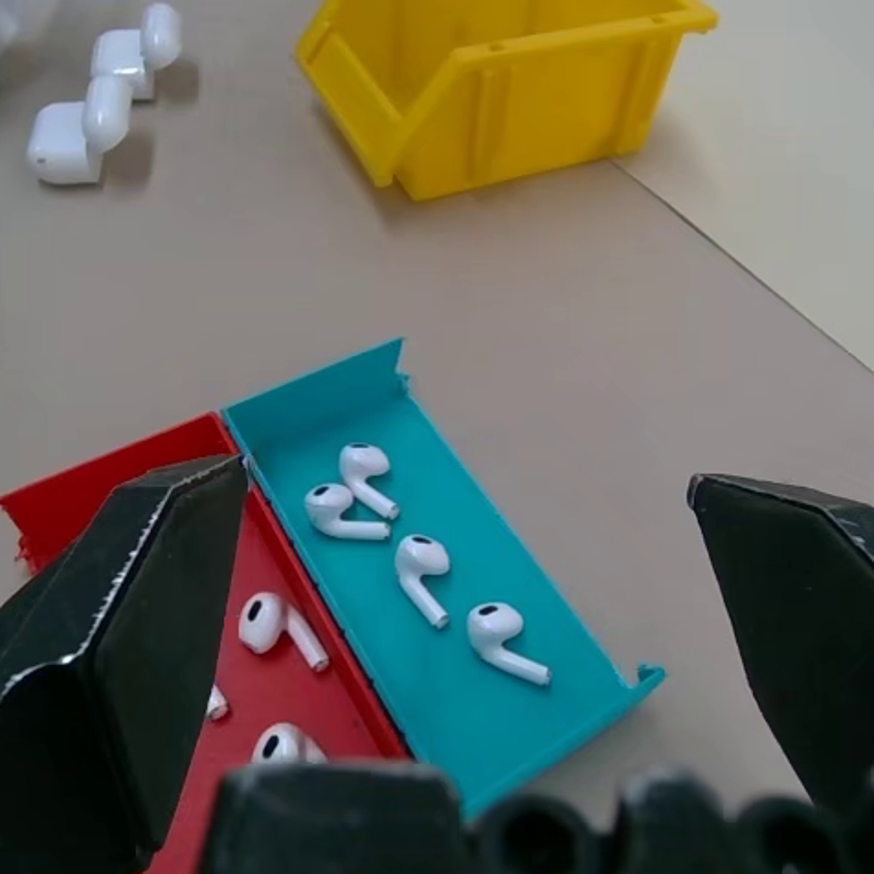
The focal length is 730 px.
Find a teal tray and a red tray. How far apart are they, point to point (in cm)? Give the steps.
Teal tray: at (493, 729), depth ≈ 21.7 cm
Red tray: at (268, 689), depth ≈ 21.6 cm
Difference across the image ≈ 6.8 cm
Depth difference = 21.7 - 21.6 = 0.1 cm
Total distance = √(difference across the image² + depth difference²) = √(6.8² + 0.1²) = 6.8 cm
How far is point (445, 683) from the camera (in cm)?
22.5
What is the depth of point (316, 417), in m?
0.27
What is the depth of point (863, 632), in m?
0.07
